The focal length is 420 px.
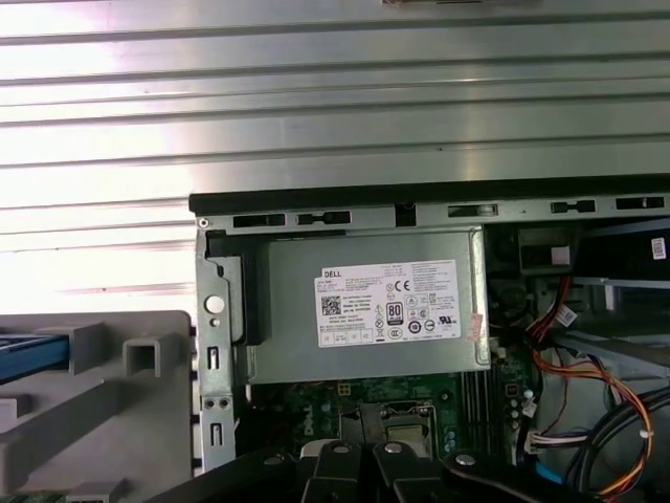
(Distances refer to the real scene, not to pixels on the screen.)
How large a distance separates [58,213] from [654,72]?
1.902 ft

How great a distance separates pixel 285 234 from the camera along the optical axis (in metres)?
0.217

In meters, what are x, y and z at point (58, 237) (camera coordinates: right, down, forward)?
(-0.256, -0.018, 0.378)

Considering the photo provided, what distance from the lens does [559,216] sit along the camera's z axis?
0.218 m

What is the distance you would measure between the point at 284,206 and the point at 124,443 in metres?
0.295

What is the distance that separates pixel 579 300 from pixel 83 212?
46.1 centimetres

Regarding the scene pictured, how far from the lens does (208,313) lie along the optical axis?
0.206 meters

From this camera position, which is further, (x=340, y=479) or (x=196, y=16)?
(x=196, y=16)

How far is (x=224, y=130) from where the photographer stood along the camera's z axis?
384 mm

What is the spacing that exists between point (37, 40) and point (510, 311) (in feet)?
1.642

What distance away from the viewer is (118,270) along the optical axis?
1.241ft

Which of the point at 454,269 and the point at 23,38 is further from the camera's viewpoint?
the point at 23,38

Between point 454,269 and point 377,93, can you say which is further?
point 377,93

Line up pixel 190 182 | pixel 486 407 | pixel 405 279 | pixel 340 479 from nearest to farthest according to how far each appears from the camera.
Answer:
pixel 340 479 < pixel 405 279 < pixel 486 407 < pixel 190 182

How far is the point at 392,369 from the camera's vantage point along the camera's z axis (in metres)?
0.222

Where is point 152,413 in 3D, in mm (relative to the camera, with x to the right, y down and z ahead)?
(-164, 140, 369)

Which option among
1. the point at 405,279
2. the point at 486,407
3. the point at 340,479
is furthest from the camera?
the point at 486,407

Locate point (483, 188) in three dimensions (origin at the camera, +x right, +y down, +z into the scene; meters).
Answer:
(0.077, -0.036, 0.215)

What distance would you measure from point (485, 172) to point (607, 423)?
228mm

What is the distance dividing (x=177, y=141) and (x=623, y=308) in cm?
43.6

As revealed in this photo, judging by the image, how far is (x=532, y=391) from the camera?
358 mm

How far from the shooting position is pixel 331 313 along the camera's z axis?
22.2 cm

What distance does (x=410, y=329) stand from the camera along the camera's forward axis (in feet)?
0.732
